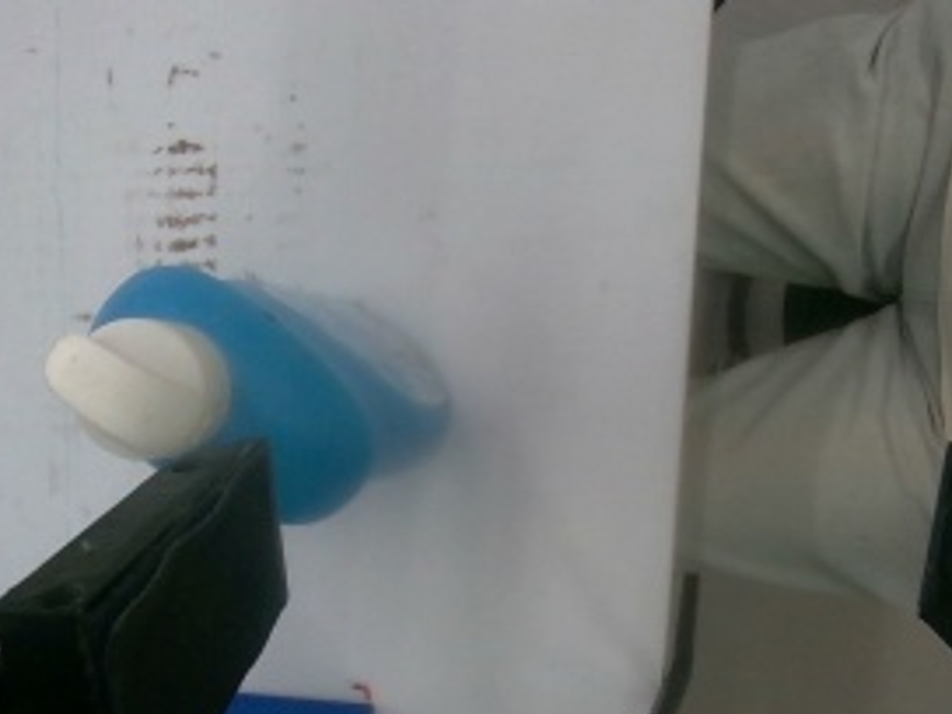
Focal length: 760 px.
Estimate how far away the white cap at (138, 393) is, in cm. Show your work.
Actual size ≈ 3.2 cm
Edges: (138, 320), (138, 460)
Apparent size = 460 − 320 = 140 px
Distance from the camera = focal length × actual size / apparent size = 760 × 3.2 / 140 = 17.4 cm
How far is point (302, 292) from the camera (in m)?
0.358
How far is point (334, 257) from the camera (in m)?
0.356
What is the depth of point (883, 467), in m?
0.452
